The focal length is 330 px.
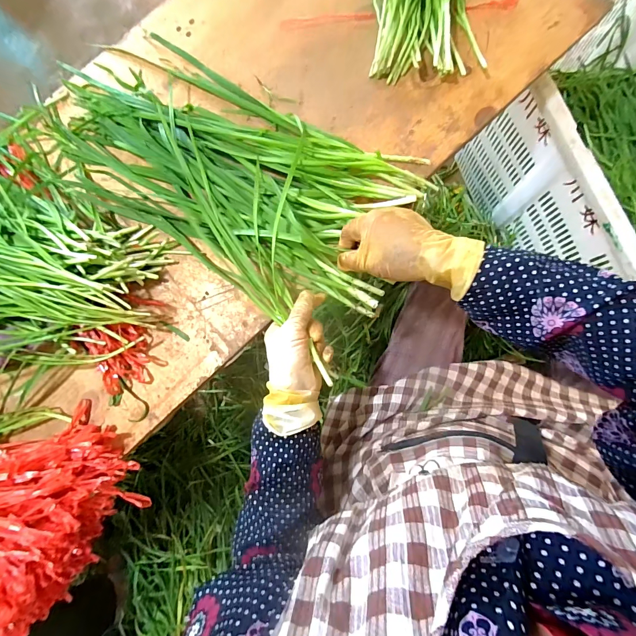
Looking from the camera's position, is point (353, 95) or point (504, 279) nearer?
point (504, 279)

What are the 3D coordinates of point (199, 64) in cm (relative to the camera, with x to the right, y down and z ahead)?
(-16.6, -35.5, 45.6)

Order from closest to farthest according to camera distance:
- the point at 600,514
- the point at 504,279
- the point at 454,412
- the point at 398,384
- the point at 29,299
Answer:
the point at 600,514 → the point at 504,279 → the point at 29,299 → the point at 454,412 → the point at 398,384

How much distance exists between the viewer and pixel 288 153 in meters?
0.41

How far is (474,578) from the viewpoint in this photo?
174 millimetres

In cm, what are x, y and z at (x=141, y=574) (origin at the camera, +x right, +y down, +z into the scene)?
(-40.9, 59.3, 75.4)

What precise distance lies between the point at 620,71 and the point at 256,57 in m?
0.86

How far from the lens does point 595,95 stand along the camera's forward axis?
69.0 cm

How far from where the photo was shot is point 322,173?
1.311ft

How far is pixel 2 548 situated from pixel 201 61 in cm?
62.7

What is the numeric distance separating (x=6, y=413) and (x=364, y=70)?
2.060 ft

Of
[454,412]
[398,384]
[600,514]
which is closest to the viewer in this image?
[600,514]

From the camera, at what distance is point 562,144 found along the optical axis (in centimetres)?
50.0

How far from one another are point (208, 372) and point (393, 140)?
0.38m

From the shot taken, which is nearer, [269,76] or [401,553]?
[401,553]

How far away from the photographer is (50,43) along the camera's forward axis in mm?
1263

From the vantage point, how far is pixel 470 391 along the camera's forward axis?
0.49 metres

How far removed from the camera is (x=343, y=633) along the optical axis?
176 millimetres

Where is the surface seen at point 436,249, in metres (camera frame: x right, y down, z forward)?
(0.099, -0.057, 0.272)

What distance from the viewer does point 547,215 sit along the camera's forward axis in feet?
2.01

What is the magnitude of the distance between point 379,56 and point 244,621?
0.59 meters

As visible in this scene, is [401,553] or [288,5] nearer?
[401,553]

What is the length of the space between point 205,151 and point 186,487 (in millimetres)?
814
